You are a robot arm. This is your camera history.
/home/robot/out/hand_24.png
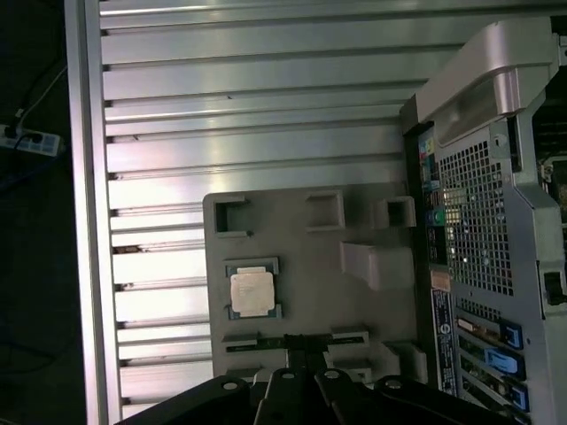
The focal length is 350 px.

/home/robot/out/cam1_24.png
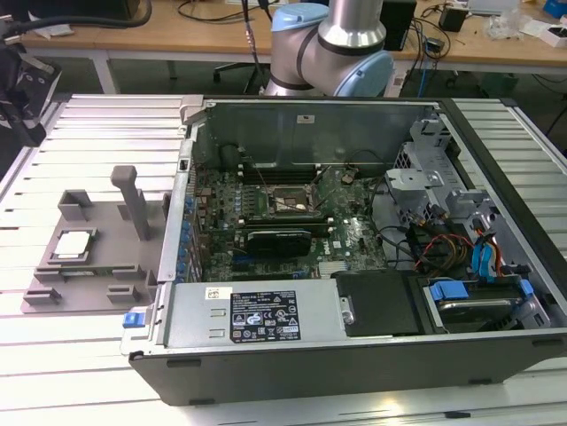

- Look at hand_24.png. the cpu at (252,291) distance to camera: 0.351 m
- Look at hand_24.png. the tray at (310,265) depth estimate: 0.368 m
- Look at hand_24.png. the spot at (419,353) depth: 0.335 m
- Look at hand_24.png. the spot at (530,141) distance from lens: 0.227 m
